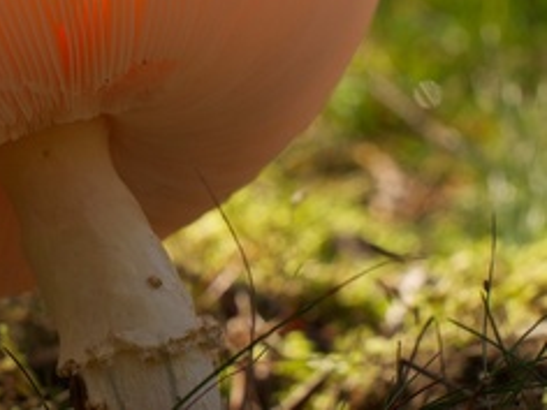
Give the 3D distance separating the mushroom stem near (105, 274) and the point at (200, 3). ~4.3 cm.
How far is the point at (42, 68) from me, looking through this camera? ~27.3 cm.
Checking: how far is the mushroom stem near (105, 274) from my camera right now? ~28.9 cm.
